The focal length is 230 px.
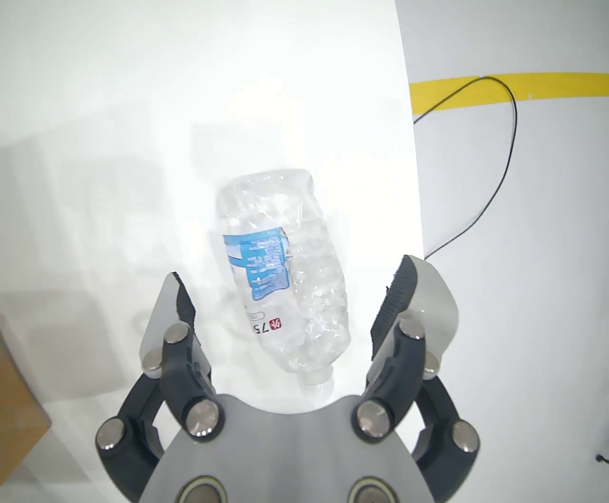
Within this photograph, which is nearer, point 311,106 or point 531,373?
point 311,106

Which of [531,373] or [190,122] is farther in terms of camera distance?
[531,373]

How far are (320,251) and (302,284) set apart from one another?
25 mm

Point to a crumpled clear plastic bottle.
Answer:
(280,266)

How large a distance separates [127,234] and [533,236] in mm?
1330

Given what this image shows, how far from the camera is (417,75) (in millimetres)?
794

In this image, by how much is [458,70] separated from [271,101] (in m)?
1.074

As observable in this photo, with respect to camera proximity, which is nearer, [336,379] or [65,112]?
[65,112]

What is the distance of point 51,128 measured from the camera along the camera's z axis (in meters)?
0.156

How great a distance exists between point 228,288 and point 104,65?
0.629 feet

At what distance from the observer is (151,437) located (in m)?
0.069

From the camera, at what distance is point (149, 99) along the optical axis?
0.159 m

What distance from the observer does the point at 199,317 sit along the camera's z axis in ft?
0.660

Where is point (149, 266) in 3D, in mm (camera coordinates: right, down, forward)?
(-122, 12, 187)

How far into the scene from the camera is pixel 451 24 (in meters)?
0.780

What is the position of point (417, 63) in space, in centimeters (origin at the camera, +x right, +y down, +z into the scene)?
(43.3, -68.9, 78.5)

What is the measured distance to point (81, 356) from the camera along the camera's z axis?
200 millimetres

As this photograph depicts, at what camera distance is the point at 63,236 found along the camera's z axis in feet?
0.573
